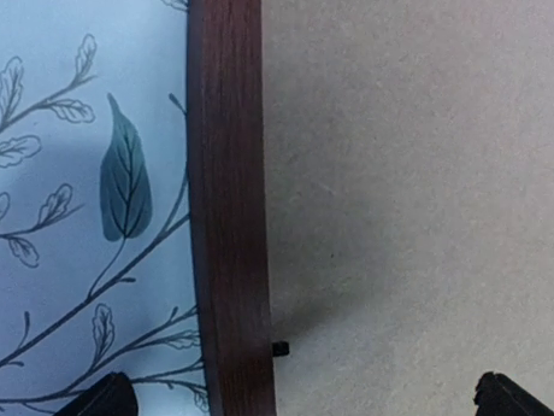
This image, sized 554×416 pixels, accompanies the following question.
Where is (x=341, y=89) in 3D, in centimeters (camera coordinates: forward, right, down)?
(11.2, 1.8, -3.3)

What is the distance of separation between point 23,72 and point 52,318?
2.37 inches

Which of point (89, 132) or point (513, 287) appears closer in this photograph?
point (89, 132)

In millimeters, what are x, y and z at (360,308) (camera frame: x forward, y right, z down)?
(121, 25, 31)

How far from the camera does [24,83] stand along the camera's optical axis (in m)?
0.083

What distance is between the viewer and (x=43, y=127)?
0.086 metres

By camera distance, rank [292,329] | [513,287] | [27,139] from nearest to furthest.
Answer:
1. [27,139]
2. [292,329]
3. [513,287]

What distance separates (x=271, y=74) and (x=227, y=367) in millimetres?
76

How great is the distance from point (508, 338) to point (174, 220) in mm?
156

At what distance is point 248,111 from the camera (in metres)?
0.098

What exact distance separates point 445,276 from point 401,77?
71 mm

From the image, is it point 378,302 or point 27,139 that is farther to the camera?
point 378,302

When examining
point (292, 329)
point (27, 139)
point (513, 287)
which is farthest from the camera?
point (513, 287)

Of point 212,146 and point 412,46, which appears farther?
point 412,46

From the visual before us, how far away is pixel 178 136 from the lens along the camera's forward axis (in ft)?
0.332

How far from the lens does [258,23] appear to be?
9.7 centimetres

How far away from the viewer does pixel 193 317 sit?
0.351ft

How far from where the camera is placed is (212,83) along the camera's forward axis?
9.5 centimetres

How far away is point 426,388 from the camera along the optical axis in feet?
0.456

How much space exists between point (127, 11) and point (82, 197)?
48mm

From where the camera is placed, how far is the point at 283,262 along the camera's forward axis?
0.108 m

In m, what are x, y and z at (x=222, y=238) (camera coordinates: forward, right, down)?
(0.097, -0.013, 0.007)

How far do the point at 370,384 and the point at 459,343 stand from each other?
0.148 feet
